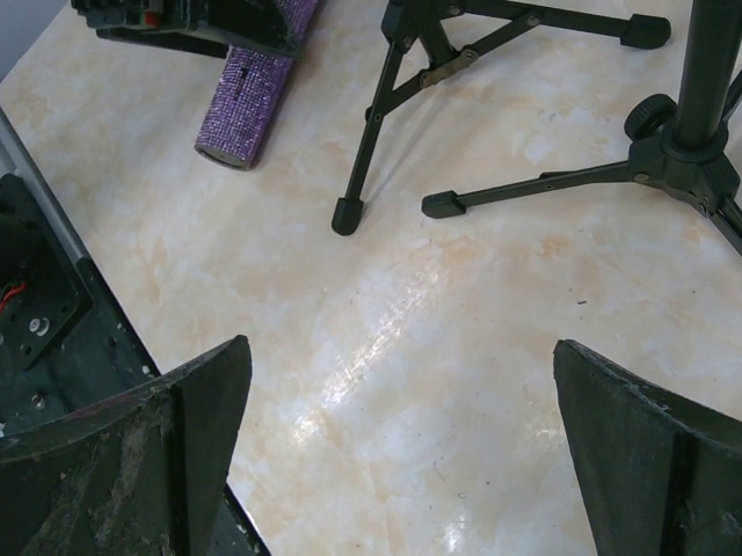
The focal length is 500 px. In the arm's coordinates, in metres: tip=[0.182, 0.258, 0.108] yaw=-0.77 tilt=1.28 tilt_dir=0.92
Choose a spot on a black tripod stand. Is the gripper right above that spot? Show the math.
Black tripod stand: at (679, 165)
Going straight down, the gripper lands at: (485, 399)
Error right in the picture ≈ 0.093 m
Error up in the picture ≈ 0.075 m
Picture right, in the arm's axes = (cos(yaw), sin(yaw)) = (cos(-0.77), sin(-0.77)) = (0.718, -0.696)
Picture up, in the arm's axes = (-sin(yaw), cos(yaw)) = (0.696, 0.718)
Move = error right * picture right + error up * picture up = 0.093 * (0.718, -0.696) + 0.075 * (0.696, 0.718) = (0.119, -0.011) m
Goal = tip + move = (0.182, 0.258) + (0.119, -0.011) = (0.301, 0.247) m
Distance to move = sqrt(0.119^2 + (-0.011)^2) = 0.120 m
Lined up (within 0.02 m)? 0.120 >= 0.02, so no
